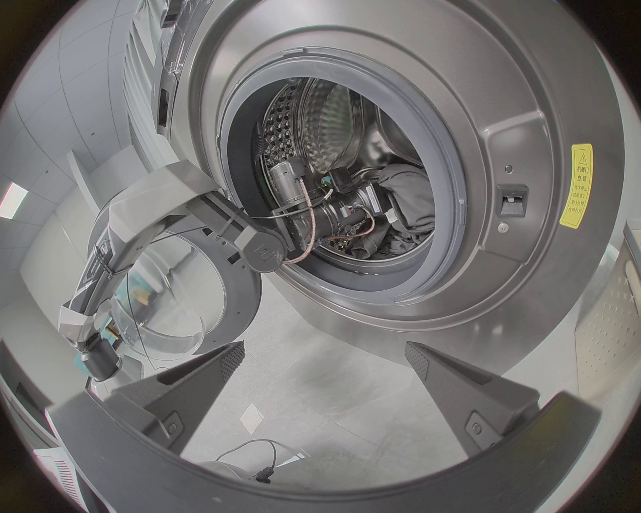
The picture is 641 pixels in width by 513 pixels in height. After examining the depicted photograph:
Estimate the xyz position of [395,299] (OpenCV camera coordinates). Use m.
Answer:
(0.102, 0.060, 0.225)

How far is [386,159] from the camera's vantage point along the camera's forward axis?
354 millimetres

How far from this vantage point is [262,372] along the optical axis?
1.921 feet

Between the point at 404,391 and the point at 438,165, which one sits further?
the point at 404,391

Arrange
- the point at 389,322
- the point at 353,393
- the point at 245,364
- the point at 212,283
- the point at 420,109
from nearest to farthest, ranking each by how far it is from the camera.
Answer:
the point at 420,109 < the point at 389,322 < the point at 212,283 < the point at 353,393 < the point at 245,364

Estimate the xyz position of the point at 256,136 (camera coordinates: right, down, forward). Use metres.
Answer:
(-0.101, -0.186, 0.228)

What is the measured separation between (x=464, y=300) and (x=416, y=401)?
1.224 feet

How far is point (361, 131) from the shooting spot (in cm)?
33.5

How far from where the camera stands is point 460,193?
0.09 meters

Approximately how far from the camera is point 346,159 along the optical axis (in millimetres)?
415

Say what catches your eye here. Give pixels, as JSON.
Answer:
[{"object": "latch", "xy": [513, 201]}, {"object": "cable", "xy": [266, 474]}, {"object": "yellow label", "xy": [578, 185]}, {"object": "grey garment", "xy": [411, 197]}]

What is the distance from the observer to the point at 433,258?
142mm

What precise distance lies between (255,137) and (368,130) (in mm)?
246

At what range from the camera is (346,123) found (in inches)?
13.71

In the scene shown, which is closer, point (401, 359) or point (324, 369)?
point (401, 359)

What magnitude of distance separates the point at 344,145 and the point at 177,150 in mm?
388

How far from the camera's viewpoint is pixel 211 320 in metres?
0.37

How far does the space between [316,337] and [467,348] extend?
51.5 centimetres
